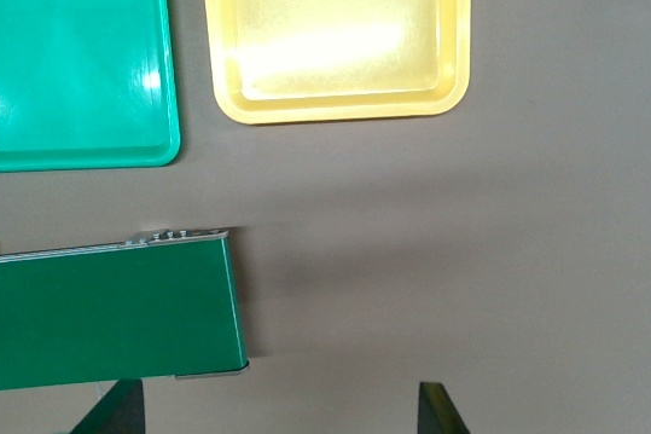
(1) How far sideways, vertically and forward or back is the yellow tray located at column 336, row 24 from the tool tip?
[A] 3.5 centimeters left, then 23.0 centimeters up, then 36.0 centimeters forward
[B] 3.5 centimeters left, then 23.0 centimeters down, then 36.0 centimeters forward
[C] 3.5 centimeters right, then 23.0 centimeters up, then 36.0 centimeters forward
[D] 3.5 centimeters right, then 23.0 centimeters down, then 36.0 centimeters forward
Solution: [C] 3.5 centimeters right, then 23.0 centimeters up, then 36.0 centimeters forward
